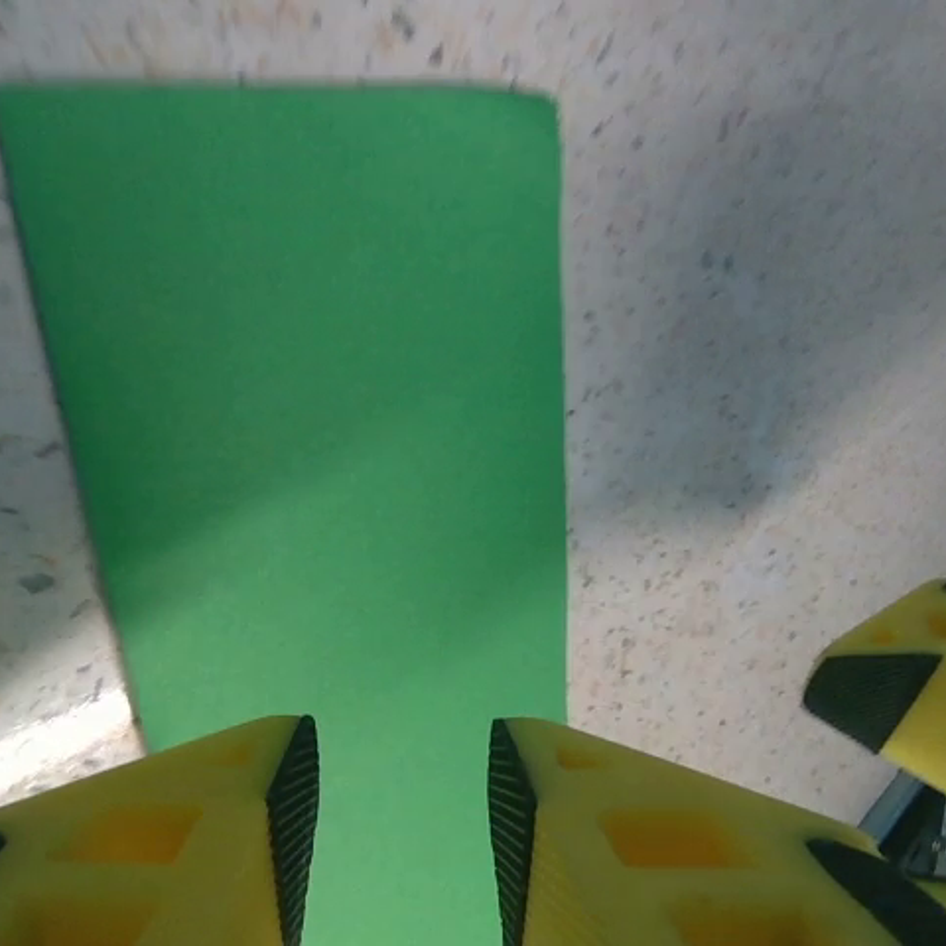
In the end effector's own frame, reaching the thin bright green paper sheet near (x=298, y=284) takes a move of 0.016 m to the left, 0.045 m up and 0.048 m forward.
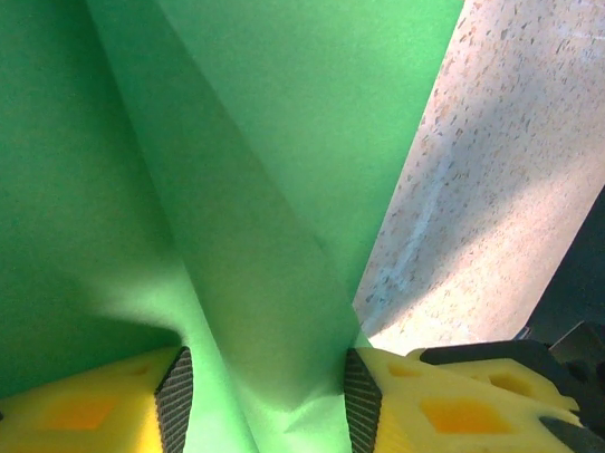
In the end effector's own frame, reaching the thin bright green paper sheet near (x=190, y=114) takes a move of 0.012 m to the left, 0.055 m up and 0.002 m back.
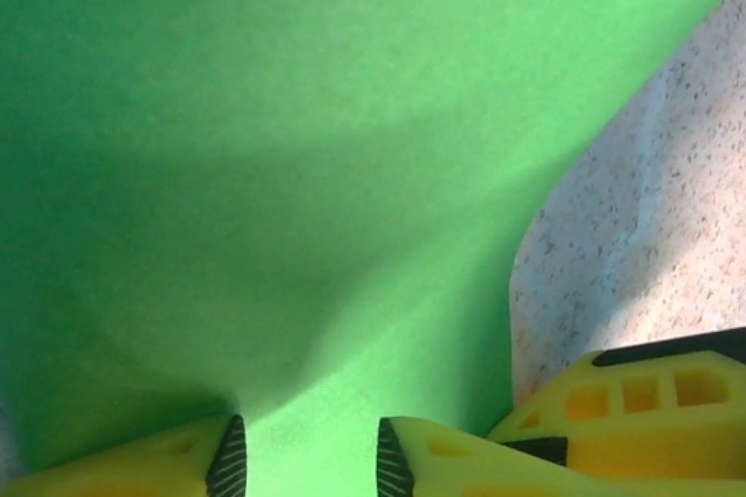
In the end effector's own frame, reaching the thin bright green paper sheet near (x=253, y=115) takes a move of 0.007 m to the left, 0.052 m up and 0.004 m forward.
